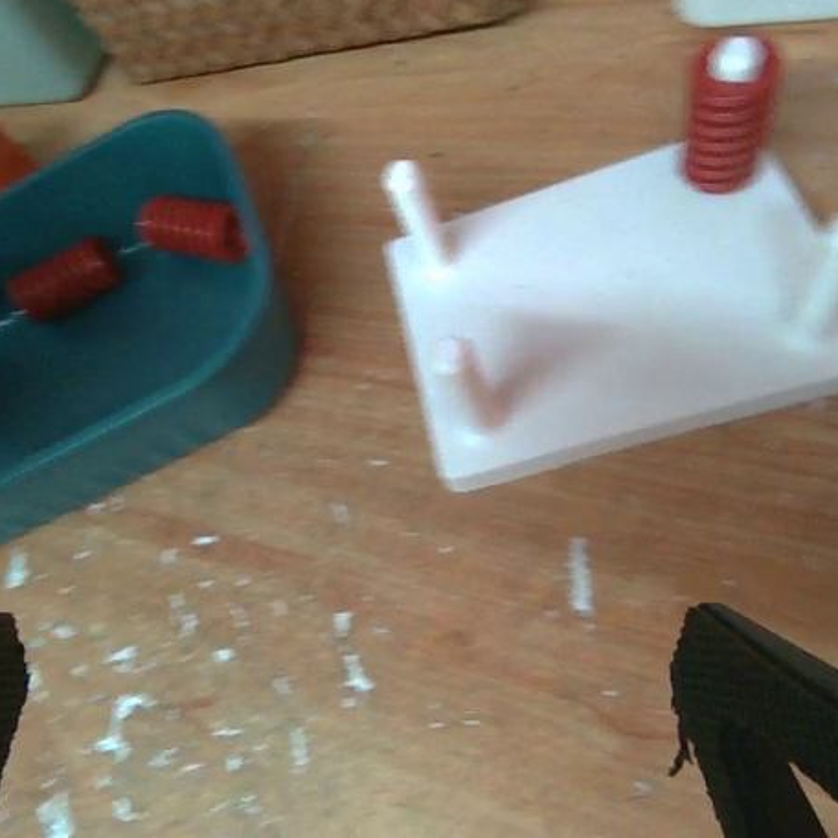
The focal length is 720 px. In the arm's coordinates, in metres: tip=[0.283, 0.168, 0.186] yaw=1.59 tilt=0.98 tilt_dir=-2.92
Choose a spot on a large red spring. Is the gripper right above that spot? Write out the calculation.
Large red spring: at (737, 70)
Spot straight below the gripper: (503, 716)
Offset right in the picture ≈ 0.107 m
Offset up in the picture ≈ 0.194 m
Picture right, in the arm's axes = (cos(yaw), sin(yaw)) = (cos(1.59), sin(1.59)) = (-0.019, 1.000)
Picture up, in the arm's axes = (-sin(yaw), cos(yaw)) = (-1.000, -0.019)
Move = offset right × picture right + offset up × picture up = 0.107 × (-0.019, 1.000) + 0.194 × (-1.000, -0.019) = (-0.196, 0.103) m
Goal = tip + move = (0.283, 0.168) + (-0.196, 0.103) = (0.087, 0.271) m
Length of the move = √((-0.196)² + 0.103²) = 0.221 m
Lined up (within 0.02 m)? 0.221 ≥ 0.02, so no
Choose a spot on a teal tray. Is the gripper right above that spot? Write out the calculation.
Teal tray: at (13, 416)
Spot straight below the gripper: (503, 716)
Offset right in the picture ≈ -0.242 m
Offset up in the picture ≈ 0.149 m
Picture right, in the arm's axes = (cos(yaw), sin(yaw)) = (cos(1.59), sin(1.59)) = (-0.019, 1.000)
Picture up, in the arm's axes = (-sin(yaw), cos(yaw)) = (-1.000, -0.019)
Move = offset right × picture right + offset up × picture up = -0.242 × (-0.019, 1.000) + 0.149 × (-1.000, -0.019) = (-0.144, -0.245) m
Goal = tip + move = (0.283, 0.168) + (-0.144, -0.245) = (0.139, -0.077) m
Length of the move = √((-0.144)² + (-0.245)²) = 0.284 m
Lined up (within 0.02 m)? 0.284 ≥ 0.02, so no
